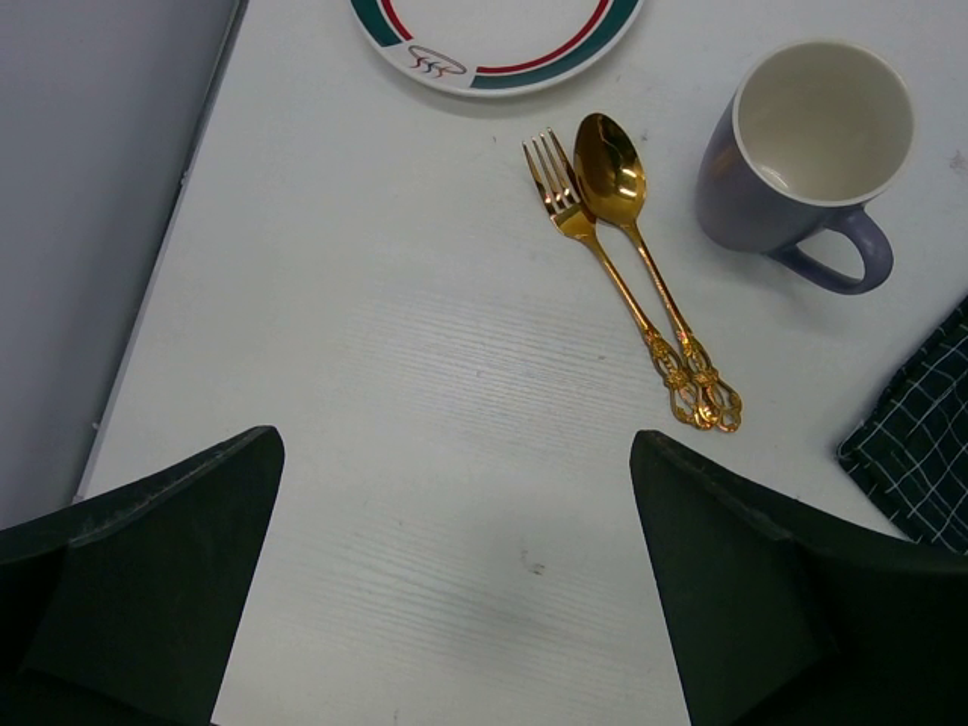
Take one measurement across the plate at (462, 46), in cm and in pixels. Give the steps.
Physical span ≈ 15.0 cm
Edge pixels: (377, 48), (610, 48)
Apparent span = 610 - 377 = 233 px
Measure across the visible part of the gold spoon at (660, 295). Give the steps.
Physical span ≈ 19.5 cm
Edge pixels: (586, 118), (714, 424)
Apparent span = sqrt((714 - 586)^2 + (424 - 118)^2) = 332 px
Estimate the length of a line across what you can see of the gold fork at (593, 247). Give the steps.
Physical span ≈ 19.6 cm
Edge pixels: (532, 140), (694, 425)
Apparent span = sqrt((694 - 532)^2 + (425 - 140)^2) = 328 px
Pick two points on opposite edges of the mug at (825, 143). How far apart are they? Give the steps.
Physical span ≈ 10.9 cm
Edge pixels: (778, 260), (864, 49)
Apparent span = sqrt((864 - 778)^2 + (260 - 49)^2) = 228 px
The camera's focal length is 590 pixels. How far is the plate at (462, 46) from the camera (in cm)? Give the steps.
Distance from the camera = focal length * physical span / apparent span = 590 * 15.0 / 233 = 38.0 cm
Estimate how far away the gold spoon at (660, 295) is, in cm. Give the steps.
Distance from the camera = focal length * physical span / apparent span = 590 * 19.5 / 332 = 34.7 cm
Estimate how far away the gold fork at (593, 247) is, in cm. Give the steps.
Distance from the camera = focal length * physical span / apparent span = 590 * 19.6 / 328 = 35.3 cm
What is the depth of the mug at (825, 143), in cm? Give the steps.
Distance from the camera = focal length * physical span / apparent span = 590 * 10.9 / 228 = 28.2 cm
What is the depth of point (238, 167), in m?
0.392
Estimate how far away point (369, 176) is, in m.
0.384
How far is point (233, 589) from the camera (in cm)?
12.0
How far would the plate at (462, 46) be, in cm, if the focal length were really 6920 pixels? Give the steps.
Distance from the camera = focal length * physical span / apparent span = 6920 * 15.0 / 233 = 445.5 cm
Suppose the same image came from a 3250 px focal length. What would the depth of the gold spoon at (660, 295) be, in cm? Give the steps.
Distance from the camera = focal length * physical span / apparent span = 3250 * 19.5 / 332 = 190.9 cm
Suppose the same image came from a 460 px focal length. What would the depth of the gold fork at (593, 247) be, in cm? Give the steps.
Distance from the camera = focal length * physical span / apparent span = 460 * 19.6 / 328 = 27.5 cm
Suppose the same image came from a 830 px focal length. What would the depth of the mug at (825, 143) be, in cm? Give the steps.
Distance from the camera = focal length * physical span / apparent span = 830 * 10.9 / 228 = 39.7 cm
